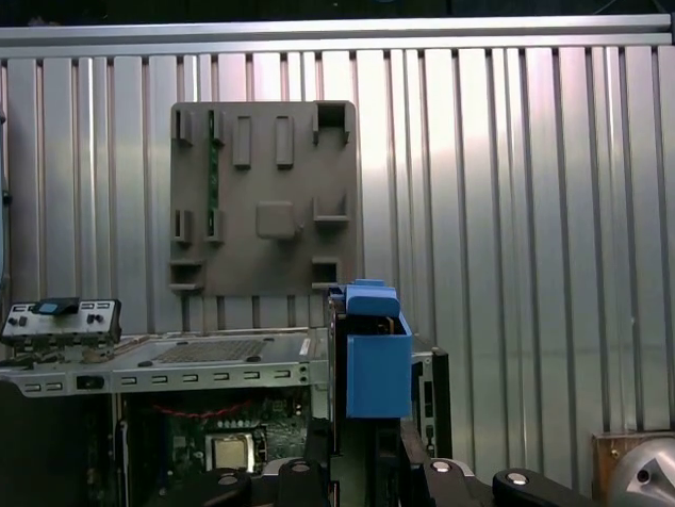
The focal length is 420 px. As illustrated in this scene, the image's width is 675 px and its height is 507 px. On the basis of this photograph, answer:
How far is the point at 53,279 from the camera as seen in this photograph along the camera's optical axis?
1.535ft

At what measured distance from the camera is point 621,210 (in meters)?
0.49

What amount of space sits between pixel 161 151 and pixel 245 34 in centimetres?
16.5

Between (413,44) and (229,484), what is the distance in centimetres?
50.1

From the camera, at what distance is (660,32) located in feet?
1.63

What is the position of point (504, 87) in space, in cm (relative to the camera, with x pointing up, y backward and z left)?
(19.3, -48.9, -19.4)

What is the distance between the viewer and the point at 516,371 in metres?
0.48

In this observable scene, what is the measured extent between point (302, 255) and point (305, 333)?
0.09 m

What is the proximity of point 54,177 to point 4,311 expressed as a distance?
6.25 inches

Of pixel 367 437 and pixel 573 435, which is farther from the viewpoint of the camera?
pixel 573 435

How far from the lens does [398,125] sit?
485 millimetres

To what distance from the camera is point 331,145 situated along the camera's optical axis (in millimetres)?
473

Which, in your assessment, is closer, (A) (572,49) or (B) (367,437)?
(B) (367,437)

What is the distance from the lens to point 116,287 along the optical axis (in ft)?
1.54

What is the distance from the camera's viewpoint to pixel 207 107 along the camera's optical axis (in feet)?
1.53

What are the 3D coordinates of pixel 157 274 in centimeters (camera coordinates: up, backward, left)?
(-2.3, -47.1, 20.3)

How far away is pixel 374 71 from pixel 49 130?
37.5cm

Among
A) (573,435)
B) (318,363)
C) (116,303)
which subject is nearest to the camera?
(318,363)

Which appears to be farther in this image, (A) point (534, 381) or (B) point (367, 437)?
(A) point (534, 381)

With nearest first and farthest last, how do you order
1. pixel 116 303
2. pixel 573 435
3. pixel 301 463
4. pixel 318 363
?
pixel 301 463
pixel 318 363
pixel 116 303
pixel 573 435

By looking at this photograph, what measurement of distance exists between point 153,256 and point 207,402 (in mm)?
171

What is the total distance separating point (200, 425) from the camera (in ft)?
1.47

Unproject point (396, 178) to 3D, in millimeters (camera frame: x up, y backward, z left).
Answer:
(86, -483, -68)
